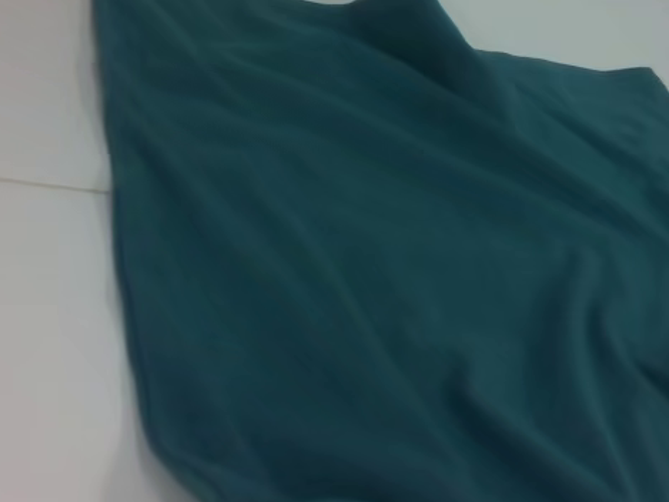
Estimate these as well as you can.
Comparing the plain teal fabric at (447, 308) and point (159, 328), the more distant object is the plain teal fabric at (447, 308).
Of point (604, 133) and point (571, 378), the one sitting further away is point (604, 133).
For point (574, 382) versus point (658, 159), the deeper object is point (658, 159).
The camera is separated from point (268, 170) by 14.8 inches.
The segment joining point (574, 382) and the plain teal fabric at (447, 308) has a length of 2.1 inches.
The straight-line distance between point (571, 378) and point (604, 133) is 10.6 inches.
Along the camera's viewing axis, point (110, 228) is 12.3 inches out.
